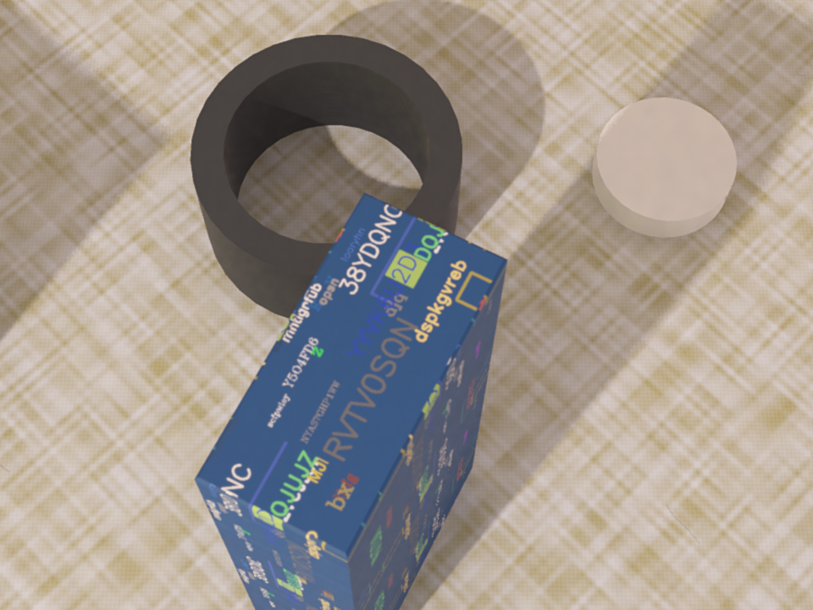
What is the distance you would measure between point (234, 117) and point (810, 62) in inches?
9.60

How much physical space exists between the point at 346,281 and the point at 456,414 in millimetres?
70

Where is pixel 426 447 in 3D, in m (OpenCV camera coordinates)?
(0.005, 0.038, 0.380)

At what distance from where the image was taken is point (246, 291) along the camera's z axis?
0.556 meters

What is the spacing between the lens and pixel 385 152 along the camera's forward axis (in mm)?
586

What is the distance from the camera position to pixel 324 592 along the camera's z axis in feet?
1.280

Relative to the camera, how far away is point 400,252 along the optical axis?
1.193 ft

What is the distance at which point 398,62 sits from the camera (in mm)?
547

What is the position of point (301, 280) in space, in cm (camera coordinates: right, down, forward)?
(-3.8, -0.9, 52.0)

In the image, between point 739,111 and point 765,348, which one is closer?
point 765,348

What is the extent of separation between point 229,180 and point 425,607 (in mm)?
175

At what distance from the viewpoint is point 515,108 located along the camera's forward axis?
0.595 meters

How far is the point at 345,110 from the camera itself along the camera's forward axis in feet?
1.900

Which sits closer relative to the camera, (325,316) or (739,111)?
(325,316)

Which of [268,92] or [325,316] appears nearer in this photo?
[325,316]

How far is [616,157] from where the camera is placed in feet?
1.866

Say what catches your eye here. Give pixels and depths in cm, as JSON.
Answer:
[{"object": "cap", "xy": [663, 167], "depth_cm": 56.7}]

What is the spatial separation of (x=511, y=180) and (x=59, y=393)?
19.6 cm
